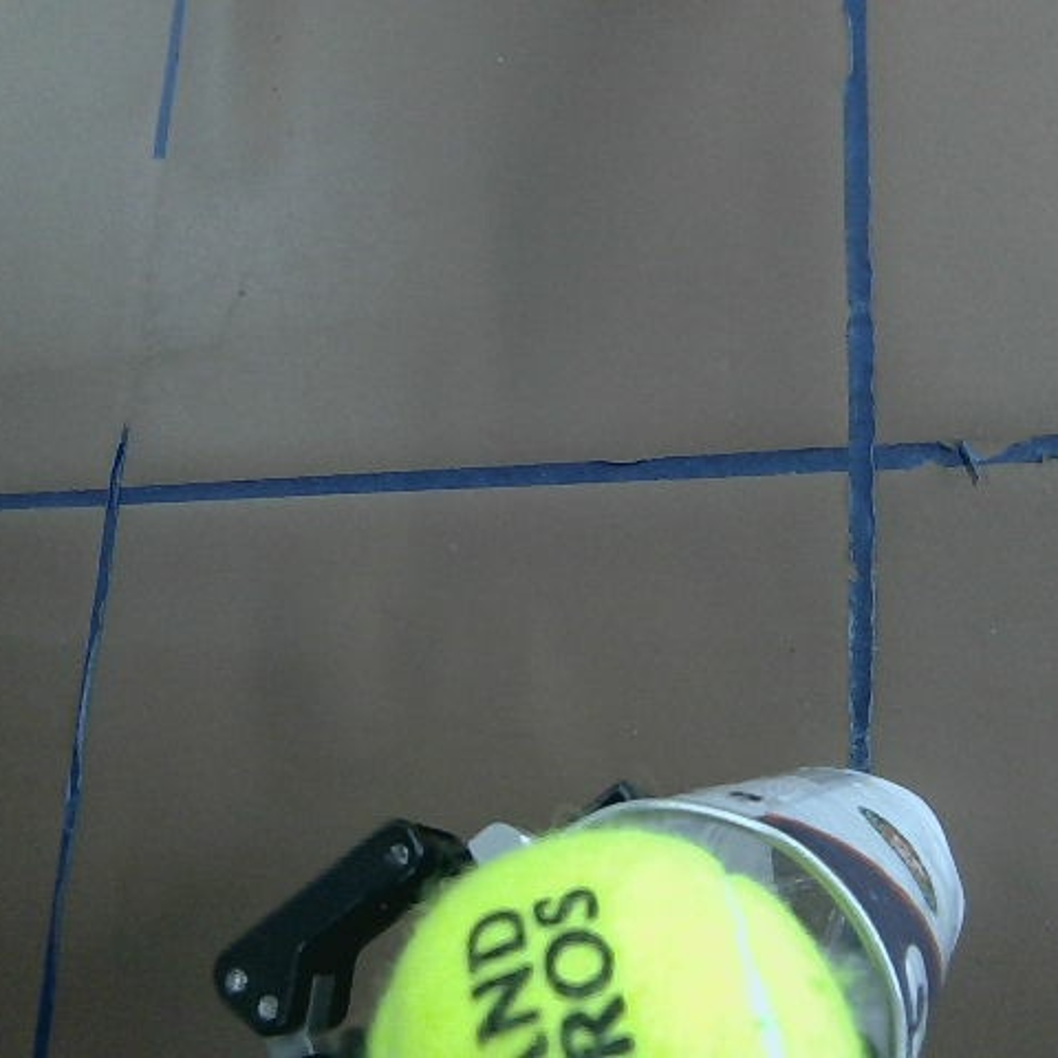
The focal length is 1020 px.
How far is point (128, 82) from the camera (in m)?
0.637
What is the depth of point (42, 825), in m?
0.552
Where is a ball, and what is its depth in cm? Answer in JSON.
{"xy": [594, 942], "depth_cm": 13.5}
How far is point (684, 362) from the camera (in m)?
0.434
